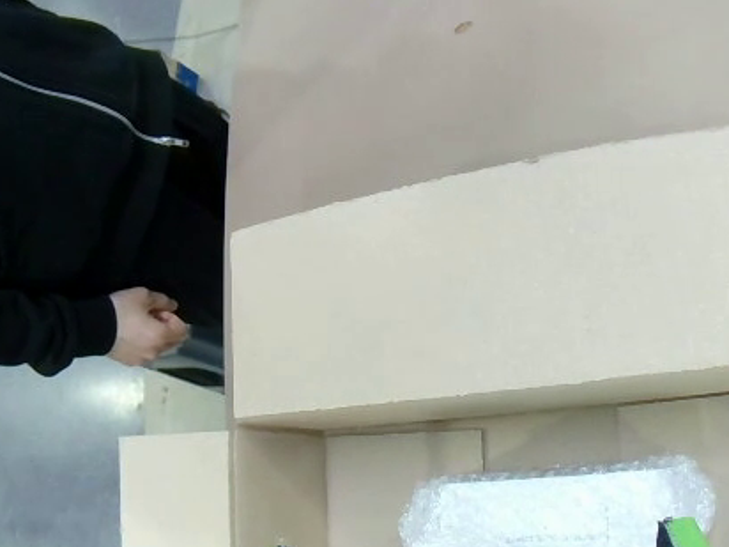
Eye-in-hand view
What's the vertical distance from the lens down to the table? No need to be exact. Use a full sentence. The lens's height over the table is 42 cm.
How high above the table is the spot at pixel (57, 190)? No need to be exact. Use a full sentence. Measured up from the table, the spot at pixel (57, 190) is at 8 cm.
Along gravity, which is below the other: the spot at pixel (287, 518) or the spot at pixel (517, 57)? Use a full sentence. Of the spot at pixel (287, 518) and the spot at pixel (517, 57), the spot at pixel (517, 57) is lower.
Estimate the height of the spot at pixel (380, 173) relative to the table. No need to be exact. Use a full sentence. Measured up from the table, the spot at pixel (380, 173) is at 0 cm.
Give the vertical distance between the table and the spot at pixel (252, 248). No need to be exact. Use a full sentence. Relative to the table, the height of the spot at pixel (252, 248) is 11 cm.
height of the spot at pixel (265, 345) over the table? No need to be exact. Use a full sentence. Relative to the table, the height of the spot at pixel (265, 345) is 11 cm.
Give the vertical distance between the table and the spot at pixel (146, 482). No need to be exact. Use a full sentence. The spot at pixel (146, 482) is 10 cm above the table.
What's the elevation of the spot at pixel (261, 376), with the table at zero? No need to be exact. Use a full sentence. Measured up from the table, the spot at pixel (261, 376) is at 11 cm.
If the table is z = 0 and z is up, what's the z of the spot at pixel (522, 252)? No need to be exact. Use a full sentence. Relative to the table, the height of the spot at pixel (522, 252) is 11 cm.
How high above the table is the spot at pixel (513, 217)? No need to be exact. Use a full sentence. Relative to the table, the height of the spot at pixel (513, 217) is 11 cm.
